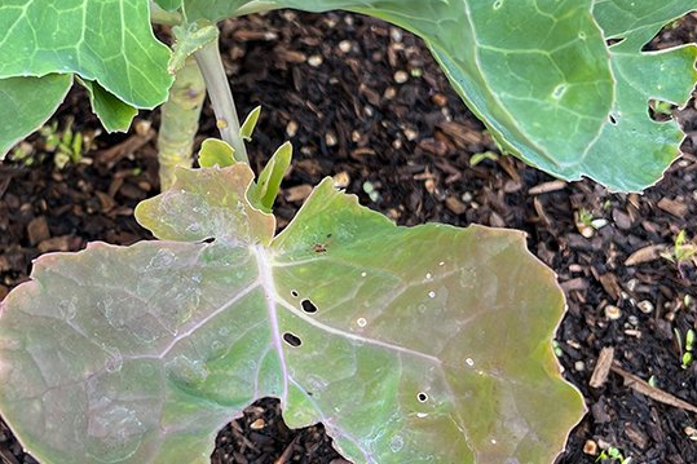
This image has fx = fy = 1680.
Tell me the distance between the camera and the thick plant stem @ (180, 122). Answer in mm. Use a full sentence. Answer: By my estimate, the thick plant stem @ (180, 122) is 475 millimeters from the camera.
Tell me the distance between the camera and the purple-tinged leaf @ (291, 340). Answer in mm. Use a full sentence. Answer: By my estimate, the purple-tinged leaf @ (291, 340) is 416 millimeters from the camera.
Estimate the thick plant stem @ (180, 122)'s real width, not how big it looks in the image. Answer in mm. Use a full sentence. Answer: From the image, the width of the thick plant stem @ (180, 122) is estimated at 11 millimeters.
